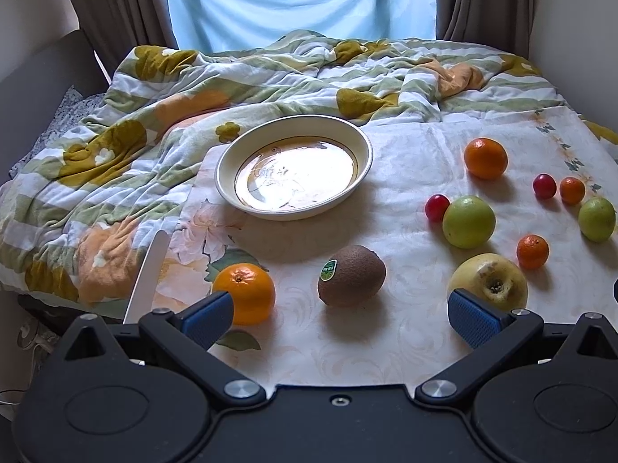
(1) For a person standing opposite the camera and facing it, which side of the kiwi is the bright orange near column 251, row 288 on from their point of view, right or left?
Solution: Right.
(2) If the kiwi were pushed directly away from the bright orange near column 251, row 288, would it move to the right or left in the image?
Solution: Right.
